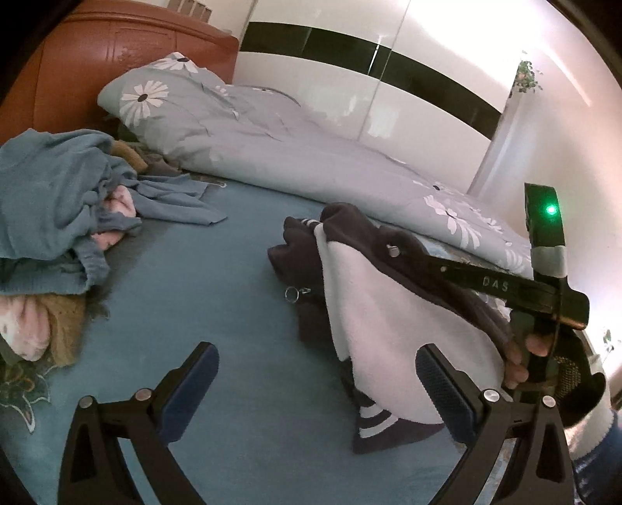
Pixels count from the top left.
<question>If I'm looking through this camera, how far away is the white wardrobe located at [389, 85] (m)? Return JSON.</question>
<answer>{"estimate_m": 1.238}</answer>
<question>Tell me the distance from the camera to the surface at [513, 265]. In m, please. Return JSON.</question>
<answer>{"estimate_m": 0.595}</answer>
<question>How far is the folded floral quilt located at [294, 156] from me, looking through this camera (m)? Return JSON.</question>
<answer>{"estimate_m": 0.581}</answer>
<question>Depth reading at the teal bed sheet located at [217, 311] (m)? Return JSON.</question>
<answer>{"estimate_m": 0.248}</answer>
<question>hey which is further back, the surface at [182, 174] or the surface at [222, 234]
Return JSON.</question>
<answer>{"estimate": "surface at [182, 174]"}</answer>
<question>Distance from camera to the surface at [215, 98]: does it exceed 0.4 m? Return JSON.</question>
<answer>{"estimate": true}</answer>
